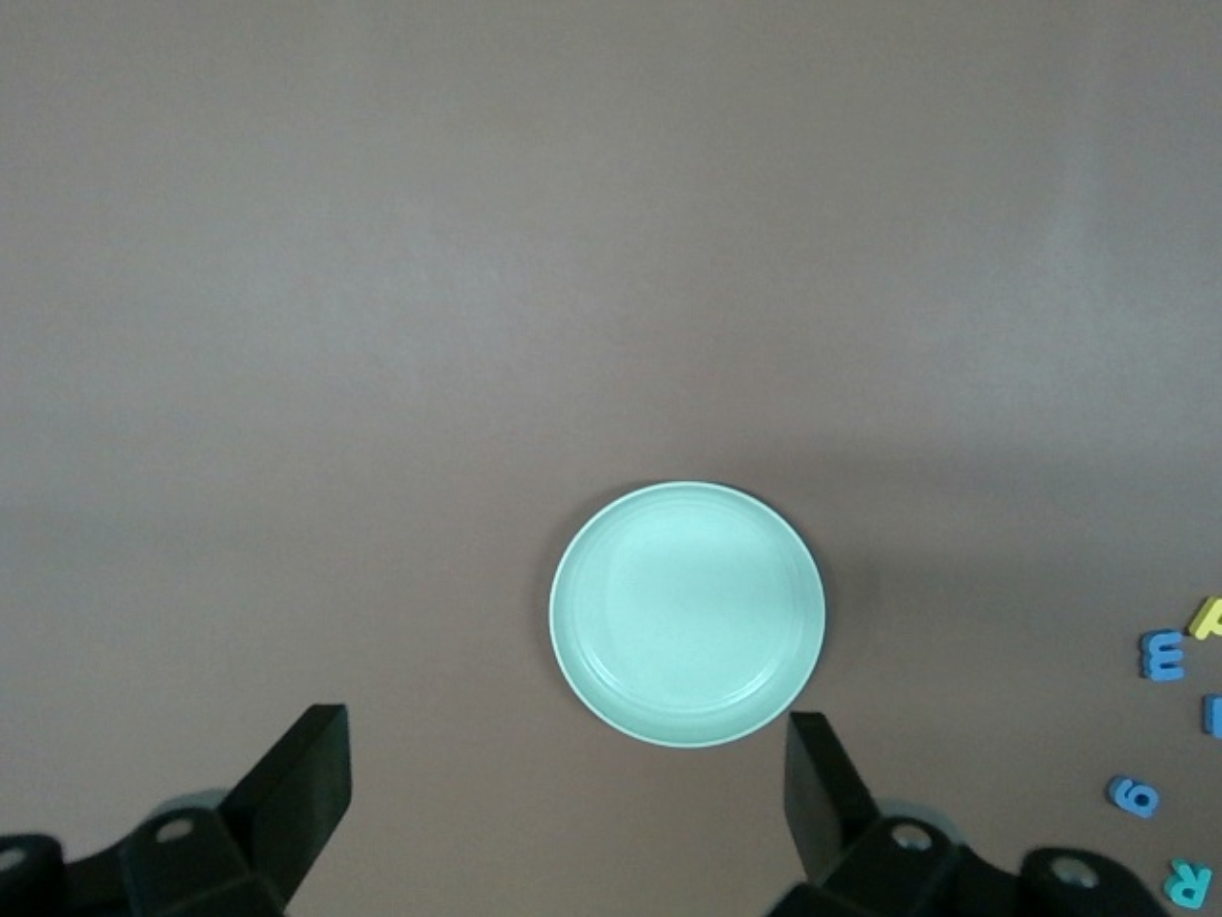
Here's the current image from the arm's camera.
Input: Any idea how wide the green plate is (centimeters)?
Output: 20.0 centimetres
